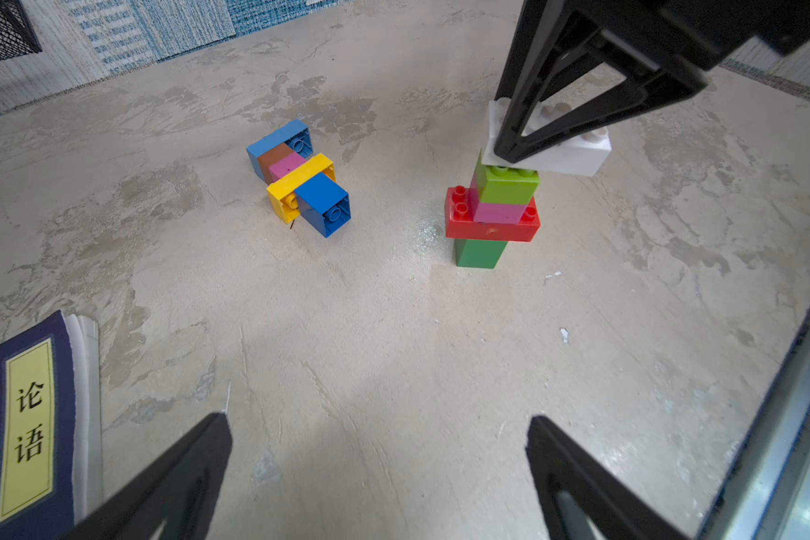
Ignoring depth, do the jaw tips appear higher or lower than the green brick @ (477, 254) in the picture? Lower
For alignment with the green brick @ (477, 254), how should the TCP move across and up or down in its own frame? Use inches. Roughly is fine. Right: 3 in / down: 1 in
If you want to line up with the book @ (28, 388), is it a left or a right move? Left
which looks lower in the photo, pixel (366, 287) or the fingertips The fingertips
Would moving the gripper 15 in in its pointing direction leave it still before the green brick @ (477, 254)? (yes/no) No
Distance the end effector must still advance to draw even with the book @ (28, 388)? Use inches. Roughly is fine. 3 in
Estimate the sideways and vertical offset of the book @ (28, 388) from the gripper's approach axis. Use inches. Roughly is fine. Left: 9 in / down: 3 in
